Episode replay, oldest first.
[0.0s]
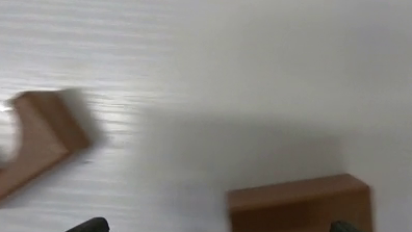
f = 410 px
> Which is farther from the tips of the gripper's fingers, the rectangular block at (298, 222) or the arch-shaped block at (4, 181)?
The arch-shaped block
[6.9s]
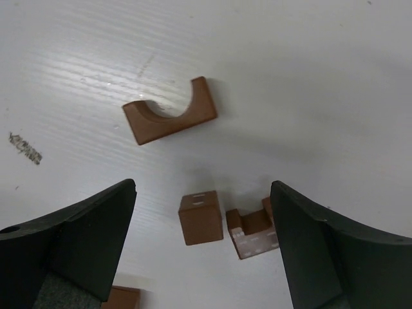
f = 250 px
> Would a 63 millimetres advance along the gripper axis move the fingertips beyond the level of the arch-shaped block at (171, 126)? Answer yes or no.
Yes
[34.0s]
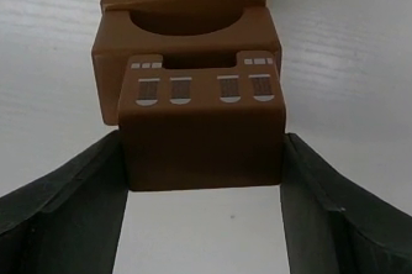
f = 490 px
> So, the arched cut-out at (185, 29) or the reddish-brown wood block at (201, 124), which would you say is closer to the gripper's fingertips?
The reddish-brown wood block
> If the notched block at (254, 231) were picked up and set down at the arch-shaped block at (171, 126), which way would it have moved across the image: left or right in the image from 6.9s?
Left
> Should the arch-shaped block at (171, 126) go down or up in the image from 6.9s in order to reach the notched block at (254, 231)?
Down
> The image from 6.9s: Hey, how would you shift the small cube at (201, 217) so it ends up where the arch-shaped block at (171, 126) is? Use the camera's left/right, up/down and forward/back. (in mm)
Left by 20 millimetres / up by 66 millimetres / back by 13 millimetres
